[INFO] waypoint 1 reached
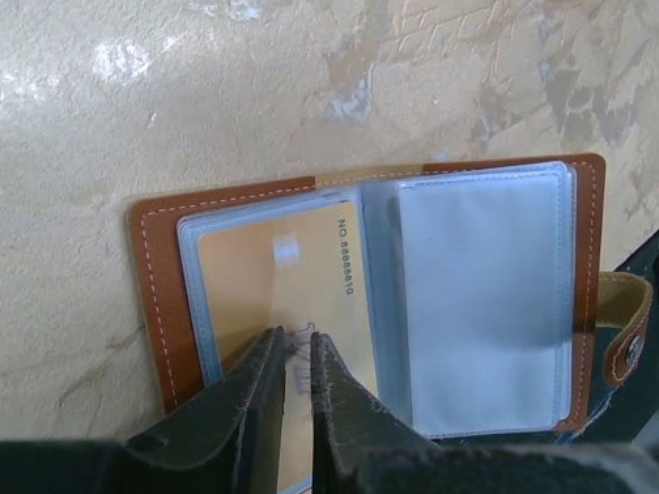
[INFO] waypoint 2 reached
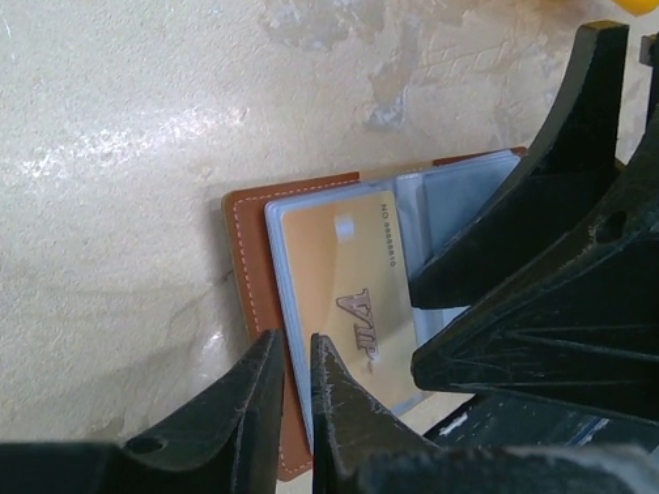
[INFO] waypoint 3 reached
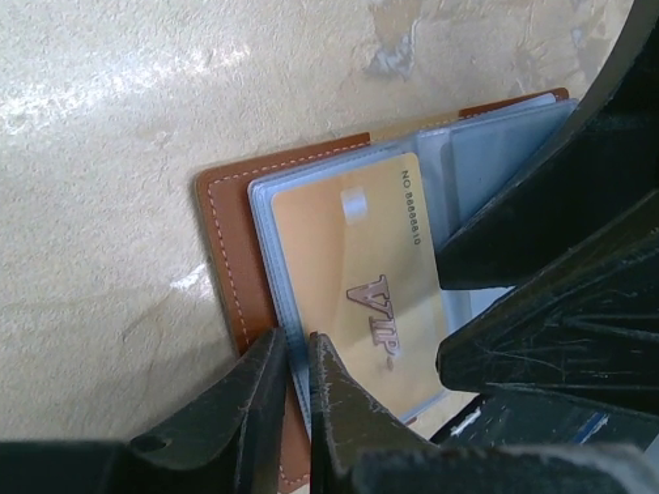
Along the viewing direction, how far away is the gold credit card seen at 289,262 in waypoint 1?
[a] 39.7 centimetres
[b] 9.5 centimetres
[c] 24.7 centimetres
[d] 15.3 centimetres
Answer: d
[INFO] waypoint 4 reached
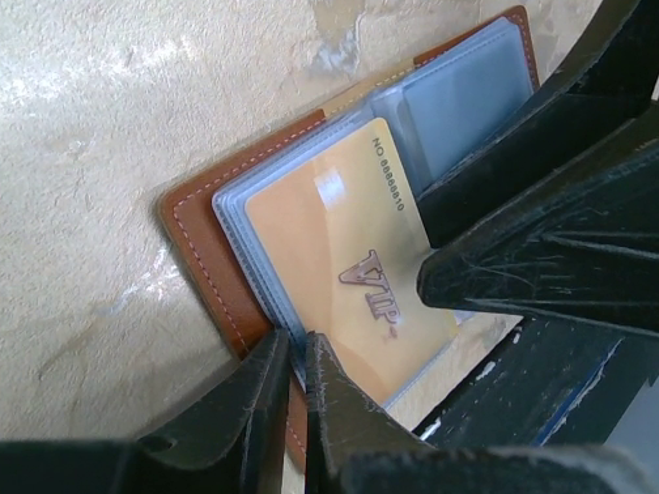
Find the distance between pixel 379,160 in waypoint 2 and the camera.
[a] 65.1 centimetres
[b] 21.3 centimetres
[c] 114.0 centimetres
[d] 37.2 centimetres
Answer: b
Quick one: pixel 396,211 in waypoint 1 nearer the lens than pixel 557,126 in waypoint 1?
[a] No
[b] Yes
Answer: b
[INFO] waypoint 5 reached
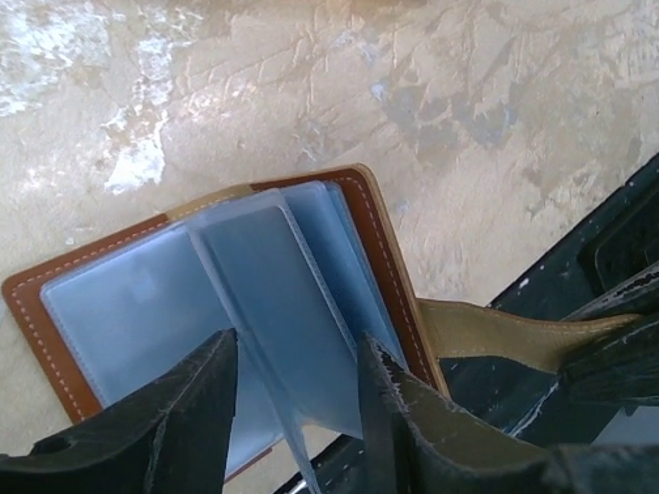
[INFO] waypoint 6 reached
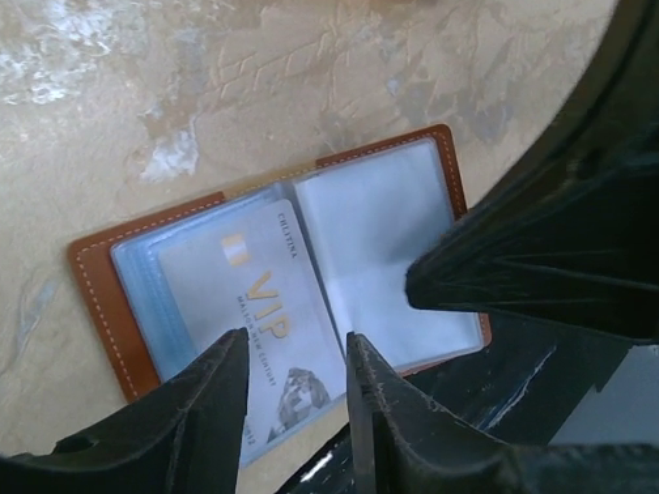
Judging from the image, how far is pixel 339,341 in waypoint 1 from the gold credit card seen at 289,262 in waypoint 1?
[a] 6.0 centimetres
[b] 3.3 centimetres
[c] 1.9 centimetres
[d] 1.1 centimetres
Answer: b
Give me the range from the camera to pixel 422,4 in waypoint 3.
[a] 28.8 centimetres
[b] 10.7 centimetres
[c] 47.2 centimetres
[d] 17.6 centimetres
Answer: d
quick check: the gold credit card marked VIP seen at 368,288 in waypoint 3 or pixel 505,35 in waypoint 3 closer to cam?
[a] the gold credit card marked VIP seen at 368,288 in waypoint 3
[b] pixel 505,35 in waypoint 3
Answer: a
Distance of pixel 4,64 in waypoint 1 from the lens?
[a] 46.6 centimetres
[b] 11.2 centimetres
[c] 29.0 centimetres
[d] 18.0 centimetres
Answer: b
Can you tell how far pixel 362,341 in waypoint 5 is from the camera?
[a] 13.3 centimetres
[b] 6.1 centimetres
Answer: a
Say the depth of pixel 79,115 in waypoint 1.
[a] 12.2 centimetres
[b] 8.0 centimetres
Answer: a
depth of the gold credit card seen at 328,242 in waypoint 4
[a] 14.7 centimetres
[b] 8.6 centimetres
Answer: a
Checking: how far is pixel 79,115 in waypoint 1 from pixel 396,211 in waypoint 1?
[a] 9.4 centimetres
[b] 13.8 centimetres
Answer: a
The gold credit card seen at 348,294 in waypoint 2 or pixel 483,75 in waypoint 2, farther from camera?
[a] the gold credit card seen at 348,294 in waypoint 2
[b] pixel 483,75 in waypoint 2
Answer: b
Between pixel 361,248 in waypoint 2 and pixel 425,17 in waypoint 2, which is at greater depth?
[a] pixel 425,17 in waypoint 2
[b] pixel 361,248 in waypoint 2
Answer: a
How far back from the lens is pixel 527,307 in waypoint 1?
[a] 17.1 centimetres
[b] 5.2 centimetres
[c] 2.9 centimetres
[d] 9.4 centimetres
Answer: a
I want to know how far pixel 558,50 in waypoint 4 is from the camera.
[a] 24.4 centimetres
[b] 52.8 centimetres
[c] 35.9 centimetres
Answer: a
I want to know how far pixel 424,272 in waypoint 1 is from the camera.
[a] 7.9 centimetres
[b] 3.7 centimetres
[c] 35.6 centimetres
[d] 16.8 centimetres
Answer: d
